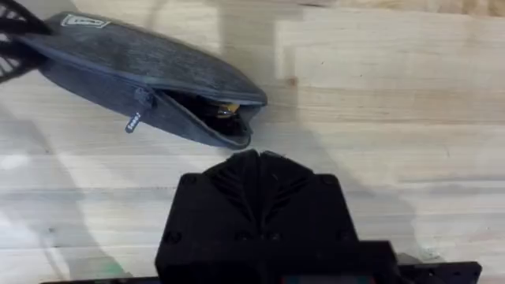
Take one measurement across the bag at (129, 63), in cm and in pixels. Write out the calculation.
Physical size ≈ 8.6 cm
Endpoints: (114, 110), (141, 30)
Size in the image = √((141 - 114)² + (110 - 30)²) = 84 px
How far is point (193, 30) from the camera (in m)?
0.314
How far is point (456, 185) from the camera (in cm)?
43.1
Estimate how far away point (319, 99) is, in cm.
35.9
